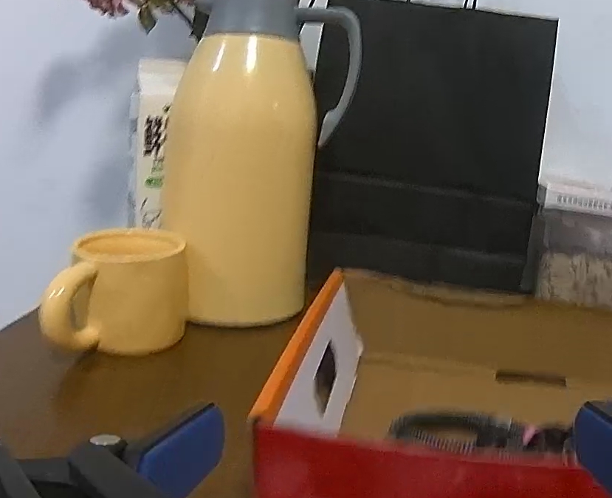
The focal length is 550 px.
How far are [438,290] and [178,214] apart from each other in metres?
0.227

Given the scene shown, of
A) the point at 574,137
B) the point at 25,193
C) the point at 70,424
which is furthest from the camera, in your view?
the point at 25,193

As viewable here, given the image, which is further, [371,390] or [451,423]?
[371,390]

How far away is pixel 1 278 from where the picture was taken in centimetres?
83.7

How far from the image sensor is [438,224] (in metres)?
0.573

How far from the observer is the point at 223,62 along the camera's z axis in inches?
17.55

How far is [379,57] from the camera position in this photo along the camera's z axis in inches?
22.17

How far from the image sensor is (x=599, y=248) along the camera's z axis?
0.533 meters

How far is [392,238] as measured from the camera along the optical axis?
58.7 cm

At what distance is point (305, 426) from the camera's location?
0.834 ft

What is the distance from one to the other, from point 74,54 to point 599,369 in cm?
77.9

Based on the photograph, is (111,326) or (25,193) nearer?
(111,326)

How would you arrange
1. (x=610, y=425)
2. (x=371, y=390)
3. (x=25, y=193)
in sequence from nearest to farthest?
(x=610, y=425) → (x=371, y=390) → (x=25, y=193)

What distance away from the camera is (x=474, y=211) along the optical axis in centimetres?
56.1

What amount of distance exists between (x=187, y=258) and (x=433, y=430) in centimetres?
25.3

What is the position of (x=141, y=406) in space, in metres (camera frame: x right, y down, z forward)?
(-0.110, 0.100, 0.338)

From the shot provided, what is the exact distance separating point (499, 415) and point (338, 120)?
27.8 cm

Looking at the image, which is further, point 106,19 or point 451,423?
point 106,19

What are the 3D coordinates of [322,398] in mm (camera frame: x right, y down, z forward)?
(8, 82, 295)

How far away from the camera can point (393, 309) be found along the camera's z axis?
414mm

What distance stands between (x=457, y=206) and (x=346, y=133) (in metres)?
0.142

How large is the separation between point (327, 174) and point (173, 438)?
0.495m

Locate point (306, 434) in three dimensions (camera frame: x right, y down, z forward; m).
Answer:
(-0.001, 0.069, 0.199)
